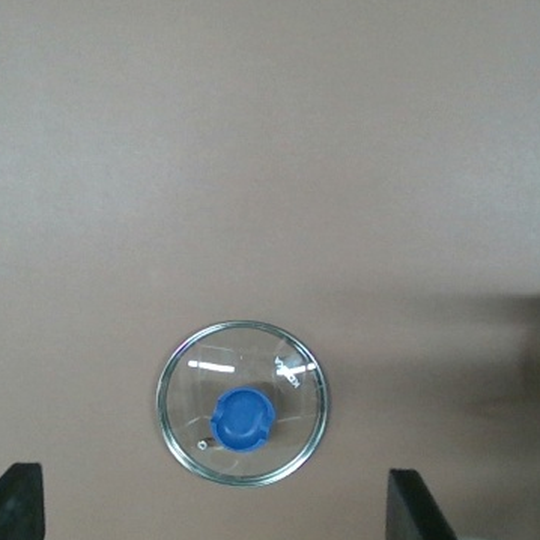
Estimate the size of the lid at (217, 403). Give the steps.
True size ≈ 17.1 cm
Endpoints: (157, 403), (327, 403)
Apparent size = 327 − 157 = 170 px
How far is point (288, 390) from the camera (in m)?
0.588
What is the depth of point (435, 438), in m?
0.595
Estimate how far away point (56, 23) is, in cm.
55.3
